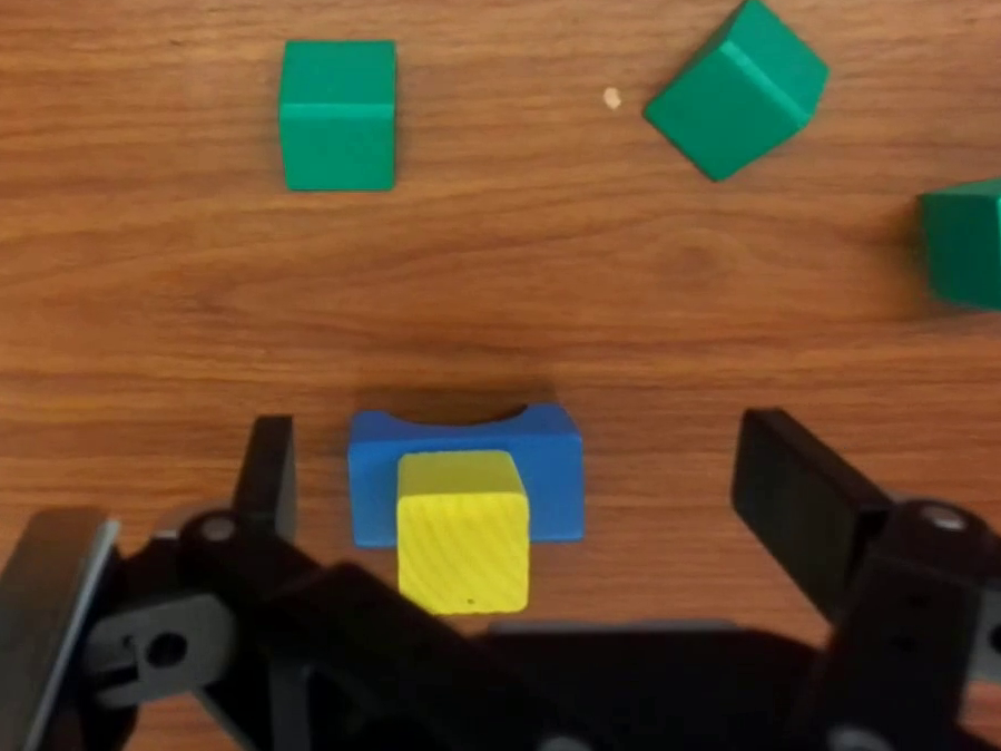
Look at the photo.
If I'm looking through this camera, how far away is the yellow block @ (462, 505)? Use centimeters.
17.7 centimeters
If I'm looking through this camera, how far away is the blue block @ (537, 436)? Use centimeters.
20.7 centimeters
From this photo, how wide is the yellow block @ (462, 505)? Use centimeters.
2.8 centimeters
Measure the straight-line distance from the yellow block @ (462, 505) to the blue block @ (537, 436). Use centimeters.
3.9 centimeters
